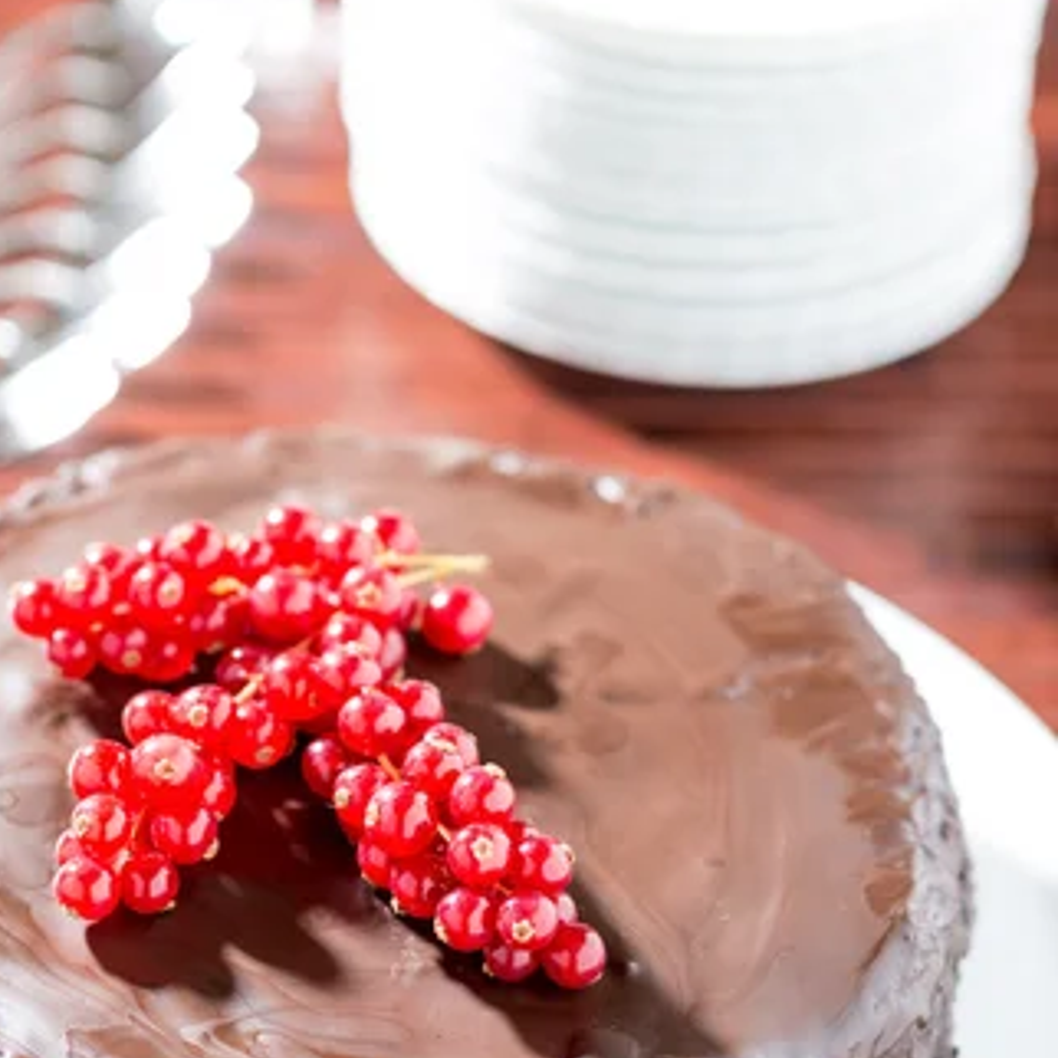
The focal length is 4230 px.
**Question:** Length of the red currant cluster at (290, 685) in mm?
**Answer:** I'd say 123 mm.

**Question:** Could you tell me whether the red currant cluster at (290, 685) would fit into a gap 40 mm wide?
**Answer:** Nope.

**Question:** What's the distance to the chocolate cake at (340, 1007) from the camera position in mm?
**Answer:** The depth is 748 mm.

**Question:** What depth does the camera see the red currant cluster at (290, 685) at in mm?
**Answer:** Approximately 784 mm.

